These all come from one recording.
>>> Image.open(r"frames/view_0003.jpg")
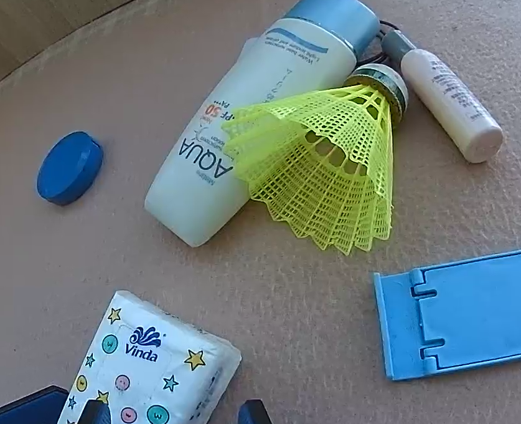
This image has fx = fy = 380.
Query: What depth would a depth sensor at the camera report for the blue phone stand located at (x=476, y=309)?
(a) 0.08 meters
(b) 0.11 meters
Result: (b) 0.11 meters
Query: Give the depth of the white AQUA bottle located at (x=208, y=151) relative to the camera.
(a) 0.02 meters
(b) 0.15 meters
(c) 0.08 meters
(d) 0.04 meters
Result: (b) 0.15 meters
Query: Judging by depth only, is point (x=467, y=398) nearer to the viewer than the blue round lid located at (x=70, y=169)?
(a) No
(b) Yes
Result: (b) Yes
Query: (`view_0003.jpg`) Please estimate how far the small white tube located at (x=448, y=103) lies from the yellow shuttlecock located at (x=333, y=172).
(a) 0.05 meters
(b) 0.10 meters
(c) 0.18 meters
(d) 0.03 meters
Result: (a) 0.05 meters
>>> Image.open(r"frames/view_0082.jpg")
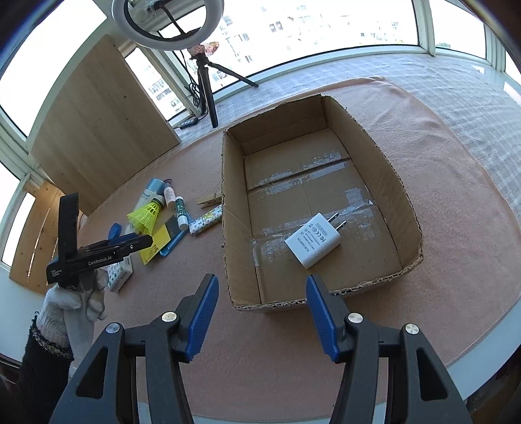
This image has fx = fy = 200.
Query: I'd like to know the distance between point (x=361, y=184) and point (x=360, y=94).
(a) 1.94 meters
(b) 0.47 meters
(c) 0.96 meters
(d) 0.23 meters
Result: (d) 0.23 meters
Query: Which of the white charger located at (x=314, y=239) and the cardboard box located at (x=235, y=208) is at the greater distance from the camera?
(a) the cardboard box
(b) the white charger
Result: (a) the cardboard box
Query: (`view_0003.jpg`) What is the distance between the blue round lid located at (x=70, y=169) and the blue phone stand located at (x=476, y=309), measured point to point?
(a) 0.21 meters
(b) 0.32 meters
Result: (a) 0.21 meters
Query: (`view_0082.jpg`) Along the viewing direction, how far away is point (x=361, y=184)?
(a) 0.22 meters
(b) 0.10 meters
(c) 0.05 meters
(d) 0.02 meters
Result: (a) 0.22 meters
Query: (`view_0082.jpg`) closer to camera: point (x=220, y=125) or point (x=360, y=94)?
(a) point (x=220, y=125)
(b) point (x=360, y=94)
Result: (b) point (x=360, y=94)
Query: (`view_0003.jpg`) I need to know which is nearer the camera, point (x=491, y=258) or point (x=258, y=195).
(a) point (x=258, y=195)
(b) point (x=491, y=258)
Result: (b) point (x=491, y=258)
